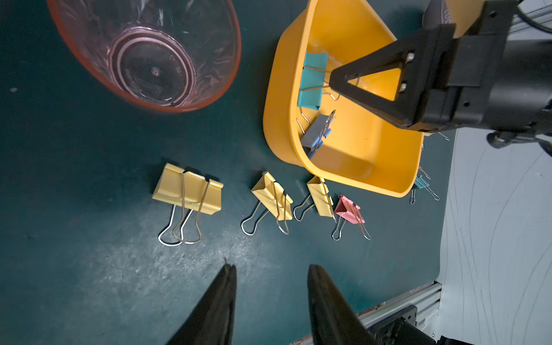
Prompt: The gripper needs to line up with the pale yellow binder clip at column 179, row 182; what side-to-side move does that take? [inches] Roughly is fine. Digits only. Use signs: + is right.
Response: -3

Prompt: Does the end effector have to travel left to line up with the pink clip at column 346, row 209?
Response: No

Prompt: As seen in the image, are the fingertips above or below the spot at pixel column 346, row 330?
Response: Above

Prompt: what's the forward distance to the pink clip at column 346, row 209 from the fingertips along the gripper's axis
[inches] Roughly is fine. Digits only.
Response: 6

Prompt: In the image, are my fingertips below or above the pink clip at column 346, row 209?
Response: Below

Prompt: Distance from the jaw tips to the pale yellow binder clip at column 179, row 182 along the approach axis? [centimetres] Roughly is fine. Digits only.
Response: 7

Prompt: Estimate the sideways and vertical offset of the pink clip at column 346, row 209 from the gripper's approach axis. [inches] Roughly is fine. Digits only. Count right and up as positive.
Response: 4, -4

